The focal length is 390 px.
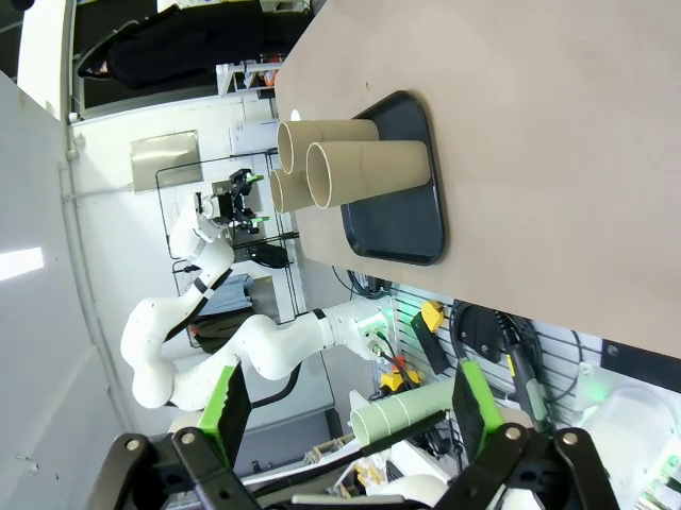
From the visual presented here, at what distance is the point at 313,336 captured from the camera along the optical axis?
1.023 metres

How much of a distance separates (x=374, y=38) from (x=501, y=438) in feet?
2.070

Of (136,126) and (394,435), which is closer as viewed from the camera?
(394,435)

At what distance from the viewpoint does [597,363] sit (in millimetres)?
457

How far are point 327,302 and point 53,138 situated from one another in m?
3.421

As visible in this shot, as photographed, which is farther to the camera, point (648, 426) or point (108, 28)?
point (108, 28)

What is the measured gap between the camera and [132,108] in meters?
3.787

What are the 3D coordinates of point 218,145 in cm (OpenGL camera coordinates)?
(-142.4, 136.7, -412.0)

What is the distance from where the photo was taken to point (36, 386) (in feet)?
6.702

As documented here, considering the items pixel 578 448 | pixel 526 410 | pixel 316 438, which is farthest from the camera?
pixel 316 438

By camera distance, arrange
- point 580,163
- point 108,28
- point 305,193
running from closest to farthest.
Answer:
point 580,163
point 305,193
point 108,28

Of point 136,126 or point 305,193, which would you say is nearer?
point 305,193

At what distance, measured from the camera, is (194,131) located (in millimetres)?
4019

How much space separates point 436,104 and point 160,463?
0.501 meters

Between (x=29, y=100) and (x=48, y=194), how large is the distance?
951 millimetres

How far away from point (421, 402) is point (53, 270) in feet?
11.547

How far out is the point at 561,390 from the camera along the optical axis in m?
0.538

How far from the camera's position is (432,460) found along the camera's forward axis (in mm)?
901

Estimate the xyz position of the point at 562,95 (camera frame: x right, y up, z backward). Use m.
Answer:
(0.206, 0.160, -0.299)

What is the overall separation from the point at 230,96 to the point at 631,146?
4.585m

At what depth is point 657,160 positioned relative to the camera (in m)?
0.229

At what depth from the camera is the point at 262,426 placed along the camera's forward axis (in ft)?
15.123

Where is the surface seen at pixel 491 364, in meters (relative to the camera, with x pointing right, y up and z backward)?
(0.291, -0.198, -0.704)
